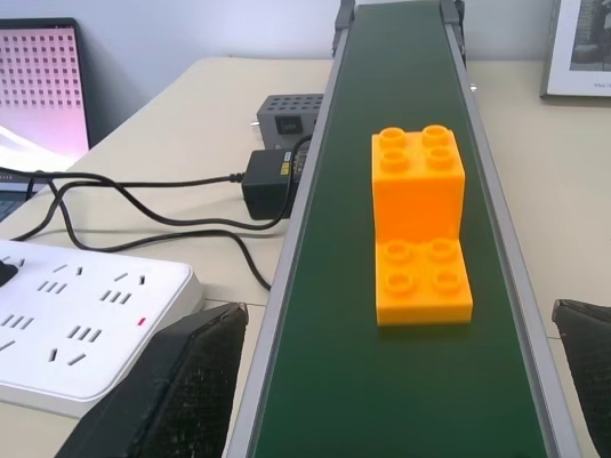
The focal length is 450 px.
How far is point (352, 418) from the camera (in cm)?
12.4
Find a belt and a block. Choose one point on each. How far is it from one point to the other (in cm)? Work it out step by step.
Belt: pixel (401, 456), depth ~ 11.5 cm
Block: pixel (419, 227), depth ~ 15.4 cm
Gap in the image plane ~ 6.3 cm
Depth gap = 15.4 - 11.5 = 3.9 cm
Total distance = sqrt(gap in the image plane**2 + depth gap**2) = sqrt(6.3**2 + 3.9**2) = 7.4 cm
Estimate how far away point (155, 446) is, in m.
0.059
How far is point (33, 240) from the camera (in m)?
0.338
